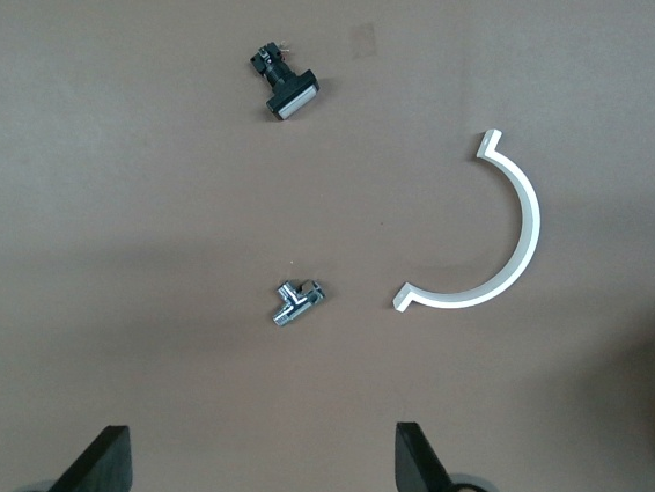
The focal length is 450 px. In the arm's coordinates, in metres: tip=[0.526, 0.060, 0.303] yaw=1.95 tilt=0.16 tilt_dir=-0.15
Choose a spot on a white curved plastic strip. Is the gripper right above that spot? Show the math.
White curved plastic strip: at (410, 293)
Going straight down, the gripper lands at: (308, 257)
Offset right in the image: about 0.101 m
Offset up in the image: about -0.033 m
Image right, in the arm's axes = (cos(yaw), sin(yaw)) = (cos(1.95), sin(1.95)) = (-0.370, 0.929)
Image up, in the arm's axes = (-sin(yaw), cos(yaw)) = (-0.929, -0.370)
Move = offset right * image right + offset up * image up = 0.101 * (-0.370, 0.929) + (-0.033) * (-0.929, -0.370) = (-0.007, 0.106) m
Goal = tip + move = (0.526, 0.060) + (-0.007, 0.106) = (0.519, 0.166) m
Length of the move = sqrt((-0.007)^2 + 0.106^2) = 0.106 m
Lined up (within 0.02 m)? 0.106 >= 0.02, so no
